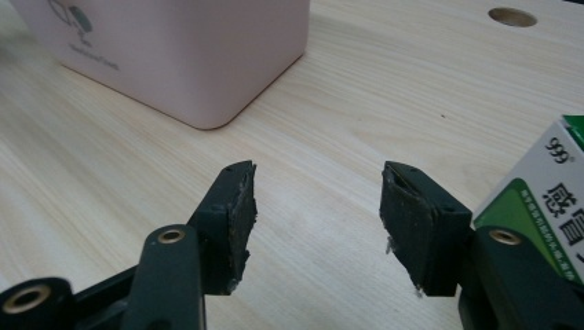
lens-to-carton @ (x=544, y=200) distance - 12 cm
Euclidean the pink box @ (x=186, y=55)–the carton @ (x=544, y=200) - 19 cm
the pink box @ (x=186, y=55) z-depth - 17 cm
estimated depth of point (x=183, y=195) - 18 cm
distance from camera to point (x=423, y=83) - 26 cm
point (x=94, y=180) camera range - 19 cm
